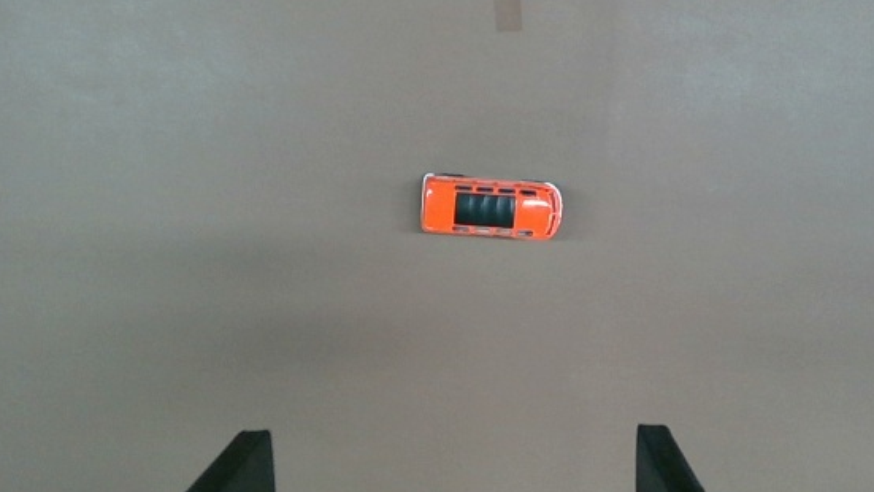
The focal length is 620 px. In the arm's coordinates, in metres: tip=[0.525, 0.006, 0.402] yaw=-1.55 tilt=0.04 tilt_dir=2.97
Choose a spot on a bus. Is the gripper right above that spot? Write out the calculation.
Bus: pixel (490, 207)
Where the gripper would land: (489, 229)
Error right in the picture ≈ 0.001 m
Error up in the picture ≈ 0.019 m
Picture right, in the arm's axes = (cos(yaw), sin(yaw)) = (cos(-1.55), sin(-1.55)) = (0.021, -1.000)
Picture up, in the arm's axes = (-sin(yaw), cos(yaw)) = (1.000, 0.021)
Move = error right * picture right + error up * picture up = 0.001 * (0.021, -1.000) + 0.019 * (1.000, 0.021) = (0.019, -0.001) m
Target = tip + move = (0.525, 0.006) + (0.019, -0.001) = (0.544, 0.005) m
Distance to move = sqrt(0.019^2 + (-0.001)^2) = 0.019 m
Lined up (within 0.02 m)? 0.019 < 0.02, so yes
